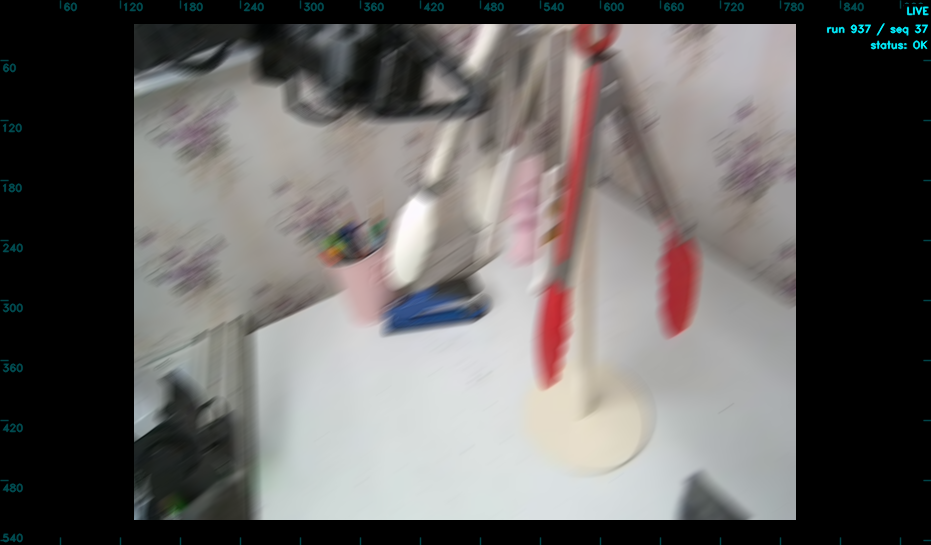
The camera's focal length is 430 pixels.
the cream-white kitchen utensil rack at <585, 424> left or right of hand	Right
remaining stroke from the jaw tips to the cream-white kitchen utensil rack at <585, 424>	30.3cm
